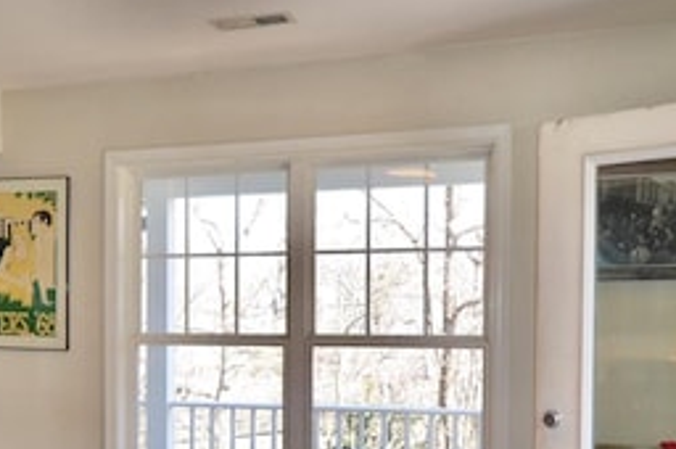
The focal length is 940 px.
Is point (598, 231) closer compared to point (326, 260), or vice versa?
point (598, 231)

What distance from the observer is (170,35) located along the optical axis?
3521 millimetres

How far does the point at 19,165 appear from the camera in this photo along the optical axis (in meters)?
4.24

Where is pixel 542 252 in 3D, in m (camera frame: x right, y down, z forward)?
(0.66, 0.10, 3.27)

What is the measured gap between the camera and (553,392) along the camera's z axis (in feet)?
10.5

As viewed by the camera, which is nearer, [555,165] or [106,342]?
[555,165]

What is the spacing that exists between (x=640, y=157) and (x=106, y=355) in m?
2.26

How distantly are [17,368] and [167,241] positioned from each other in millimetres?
920

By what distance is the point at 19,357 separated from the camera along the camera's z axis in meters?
4.15

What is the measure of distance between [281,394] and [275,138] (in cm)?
109

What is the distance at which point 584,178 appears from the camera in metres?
3.25

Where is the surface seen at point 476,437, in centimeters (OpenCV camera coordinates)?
(61, 97, 433)

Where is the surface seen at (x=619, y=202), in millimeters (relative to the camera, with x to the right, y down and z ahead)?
(892, -58, 3296)

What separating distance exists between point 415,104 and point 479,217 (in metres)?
0.52

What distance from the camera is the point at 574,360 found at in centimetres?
319

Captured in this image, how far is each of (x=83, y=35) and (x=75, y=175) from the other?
895mm

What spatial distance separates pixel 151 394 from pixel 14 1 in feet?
6.30

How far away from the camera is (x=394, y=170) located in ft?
13.2

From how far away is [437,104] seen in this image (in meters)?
3.89

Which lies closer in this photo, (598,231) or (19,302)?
(598,231)

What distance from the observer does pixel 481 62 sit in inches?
152
